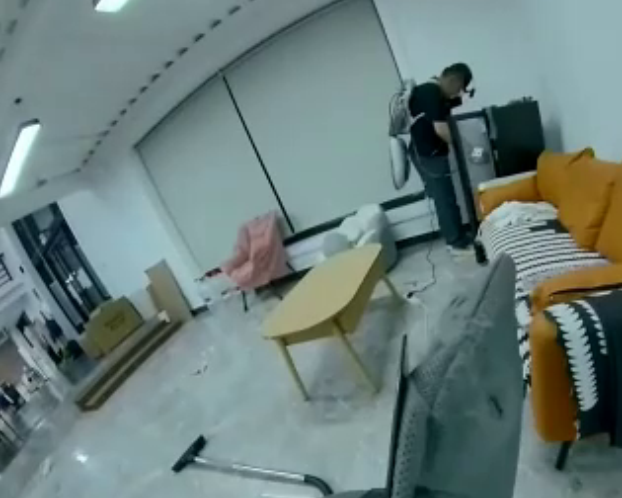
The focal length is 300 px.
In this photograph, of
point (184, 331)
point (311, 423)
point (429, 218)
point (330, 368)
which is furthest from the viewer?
point (184, 331)

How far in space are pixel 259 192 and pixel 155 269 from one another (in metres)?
2.27

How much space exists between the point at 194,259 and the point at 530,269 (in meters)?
4.49

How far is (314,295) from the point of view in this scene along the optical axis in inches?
59.14

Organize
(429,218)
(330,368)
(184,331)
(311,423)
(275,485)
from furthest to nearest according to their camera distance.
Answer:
(184,331), (429,218), (330,368), (311,423), (275,485)

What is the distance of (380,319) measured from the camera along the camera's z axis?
1.89m

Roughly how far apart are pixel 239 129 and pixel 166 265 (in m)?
2.33

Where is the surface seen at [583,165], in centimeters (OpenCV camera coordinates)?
(117.0, -48.5, 104.8)

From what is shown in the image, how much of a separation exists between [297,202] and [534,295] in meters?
3.25

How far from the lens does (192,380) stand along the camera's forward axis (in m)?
2.46

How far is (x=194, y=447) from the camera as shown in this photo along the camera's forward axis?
1457mm

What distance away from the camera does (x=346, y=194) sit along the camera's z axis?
11.255 ft

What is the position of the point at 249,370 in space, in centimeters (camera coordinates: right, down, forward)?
(-47.8, 85.4, 210.3)

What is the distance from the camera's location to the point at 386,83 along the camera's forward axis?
113.44 inches

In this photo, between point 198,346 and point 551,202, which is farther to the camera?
point 198,346

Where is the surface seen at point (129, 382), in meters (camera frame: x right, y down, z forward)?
(-2.367, 1.475, 3.416)

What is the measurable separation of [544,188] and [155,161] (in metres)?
4.52

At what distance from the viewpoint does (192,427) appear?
1.74m

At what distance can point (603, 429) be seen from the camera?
37.3 centimetres

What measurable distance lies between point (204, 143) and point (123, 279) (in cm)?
298.4

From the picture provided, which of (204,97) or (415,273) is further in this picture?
(204,97)

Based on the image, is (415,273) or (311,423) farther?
(415,273)

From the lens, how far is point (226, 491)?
1.09 meters
